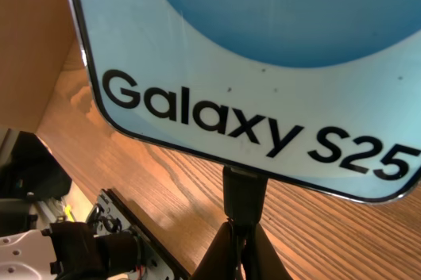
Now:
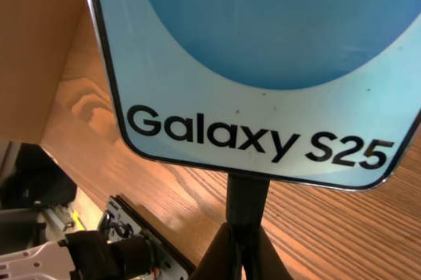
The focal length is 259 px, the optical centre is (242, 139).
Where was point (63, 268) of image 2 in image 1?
[44, 259]
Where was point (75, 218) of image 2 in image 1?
[68, 212]
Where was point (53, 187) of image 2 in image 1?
[47, 179]
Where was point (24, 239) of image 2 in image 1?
[13, 230]
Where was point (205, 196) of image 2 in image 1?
[198, 195]
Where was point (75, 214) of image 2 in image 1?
[67, 208]
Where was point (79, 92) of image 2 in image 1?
[79, 83]
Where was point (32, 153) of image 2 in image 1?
[29, 143]
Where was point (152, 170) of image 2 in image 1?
[146, 166]
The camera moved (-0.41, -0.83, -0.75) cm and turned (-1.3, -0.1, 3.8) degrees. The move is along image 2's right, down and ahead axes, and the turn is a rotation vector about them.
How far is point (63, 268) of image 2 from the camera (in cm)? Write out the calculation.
Same point in image 1: (44, 259)
Lens distortion: small
Corrected for the turn = (44, 259) rotated by (1.3, 0.1, -3.8) degrees = (55, 264)
Parallax in x = 55 - 63 = -8 px, too small to triangulate
Depth ≈ 29.6 cm
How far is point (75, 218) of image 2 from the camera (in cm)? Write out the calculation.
Same point in image 1: (68, 212)
Lens distortion: small
Corrected for the turn = (68, 212) rotated by (1.3, 0.1, -3.8) degrees = (75, 217)
Parallax in y = 217 - 218 = -1 px, too small to triangulate
Depth ≈ 196.4 cm
